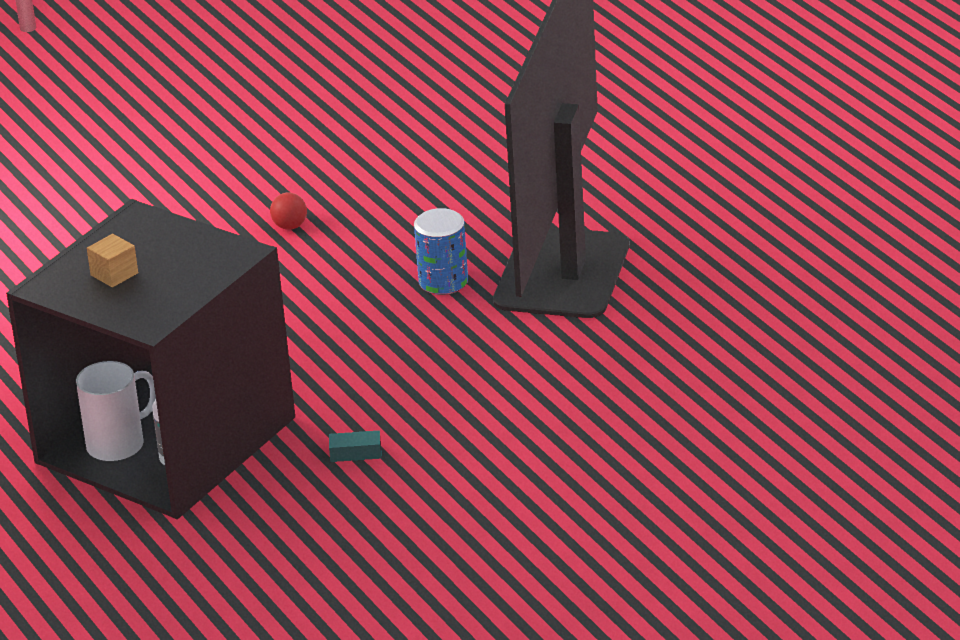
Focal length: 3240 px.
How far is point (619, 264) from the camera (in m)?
4.82
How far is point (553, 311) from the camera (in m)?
4.73
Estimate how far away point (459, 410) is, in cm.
455.9
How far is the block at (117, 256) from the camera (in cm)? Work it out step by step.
True size ≈ 7.1 cm
Endpoints: (90, 272), (134, 248)
Size in the image = √((134 - 90)² + (272 - 248)²) = 50 px
Distance = focal length · true size / size in the image = 3240 · 7.1 / 50 = 460.1 cm
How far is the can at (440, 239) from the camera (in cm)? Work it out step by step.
True size ≈ 12.7 cm
Endpoints: (438, 208), (444, 294)
Size in the image = √((444 - 438)² + (294 - 208)²) = 86 px
Distance = focal length · true size / size in the image = 3240 · 12.7 / 86 = 478.5 cm
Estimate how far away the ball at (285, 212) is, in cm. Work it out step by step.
True size ≈ 5.5 cm
Endpoints: (275, 223), (301, 198)
Size in the image = √((301 - 275)² + (223 - 198)²) = 36 px
Distance = focal length · true size / size in the image = 3240 · 5.5 / 36 = 495.0 cm
